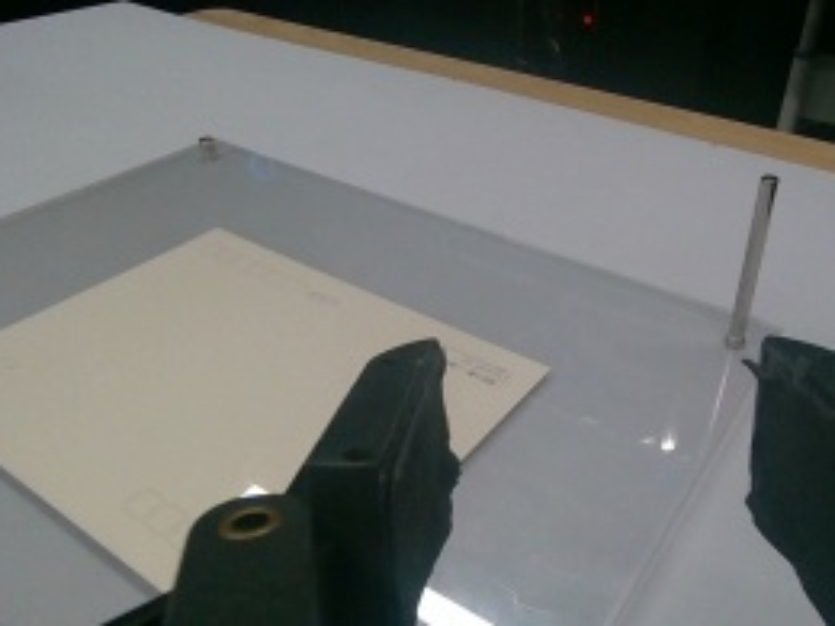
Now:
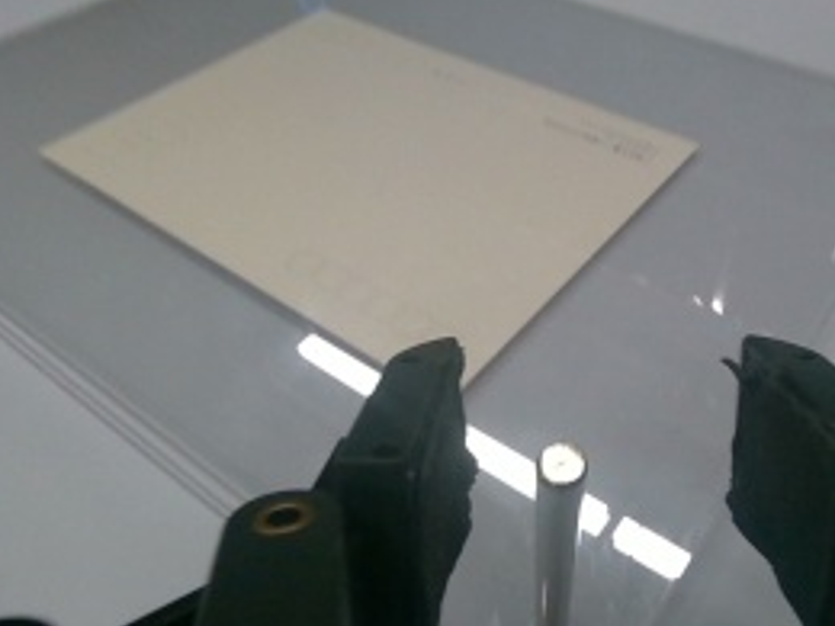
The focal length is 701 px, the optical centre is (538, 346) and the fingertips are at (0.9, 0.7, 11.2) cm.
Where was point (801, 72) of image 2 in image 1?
[652, 292]
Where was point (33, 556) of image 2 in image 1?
out of view
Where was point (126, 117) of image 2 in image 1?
out of view
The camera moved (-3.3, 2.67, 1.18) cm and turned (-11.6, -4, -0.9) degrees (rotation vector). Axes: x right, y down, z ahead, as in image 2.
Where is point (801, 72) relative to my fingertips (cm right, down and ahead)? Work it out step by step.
Same point in image 1: (652, 292)
Lens distortion: small
Without the rotation = (652, 292) rotated by (11.6, 4, 0.9) degrees = (710, 145)
Disparity in x = 710 − 801 = -91 px
Pixels from centre = 710 − 538 = 172 px
Depth = (focal length × move right − pixels from centre × move ahead) / disparity = (701 × (-3.3) − 172 × 1.18) / (-91) = (-2313.3 − 202.96) / (-91) = -2516.26 / (-91) = 27.7 cm
Right of the camera = (x − centre x) × depth / focal length = (801 − 538) × 27.7 / 701 = 10.4 cm
Down from the camera = (y − centre y) × depth / focal length = (72 − 346) × 27.7 / 701 = -10.8 cm
Offset = (right, down, depth) − fingertips = (10.4, -10.8, 27.7) − (0.9, 0.7, 11.2) = (9.5, -11.5, 16.5) cm
Between the fingers? no
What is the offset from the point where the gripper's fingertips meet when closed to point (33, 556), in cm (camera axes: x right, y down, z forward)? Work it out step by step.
Same point in image 1: out of view, so can't triangulate
Estimated depth ≈ 14.9 cm
Right of the camera ≈ -10.9 cm
Down from the camera ≈ 4.5 cm
Offset = (right, down, depth) − fingertips = (-10.9, 4.5, 14.9) − (0.9, 0.7, 11.2) = (-11.8, 3.8, 3.7) cm
Between the fingers? no
